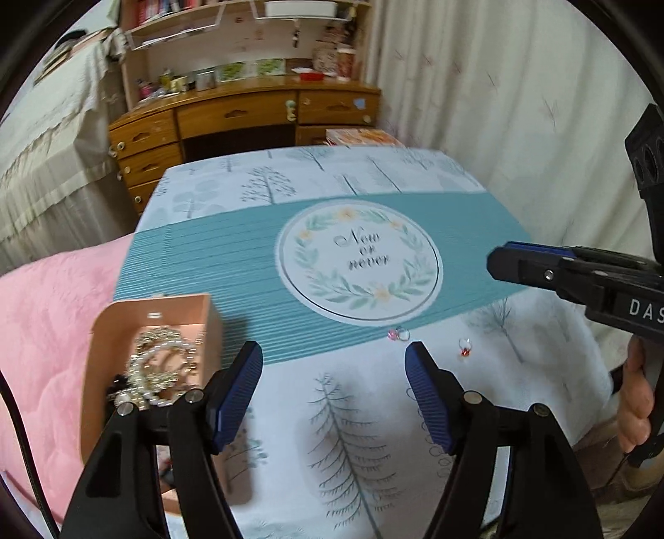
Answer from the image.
How far away does the point at (x=205, y=137) sit from the point where this was shot (inches)? Leave out the unit. -> 33.1
Compute the depth of the point at (x=413, y=304) in camera coordinates. [inches] Leave out the unit. -> 10.3
How much distance separates the camera from the point at (x=447, y=173) (inches)? Leave out the unit. -> 18.7
Given 10 in, is the point at (x=375, y=371) nearer the camera than that? Yes or no? -> yes
